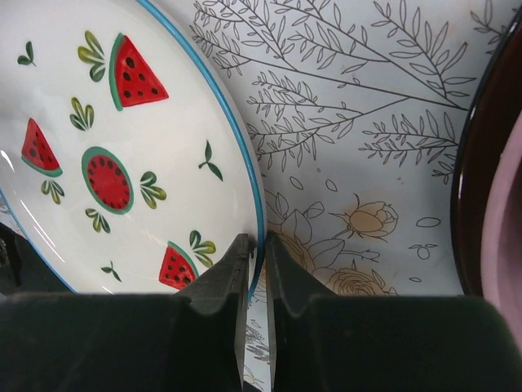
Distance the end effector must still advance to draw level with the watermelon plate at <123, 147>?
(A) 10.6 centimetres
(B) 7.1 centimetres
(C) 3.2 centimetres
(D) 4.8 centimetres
(D) 4.8 centimetres
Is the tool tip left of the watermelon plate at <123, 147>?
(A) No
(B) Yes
(A) No
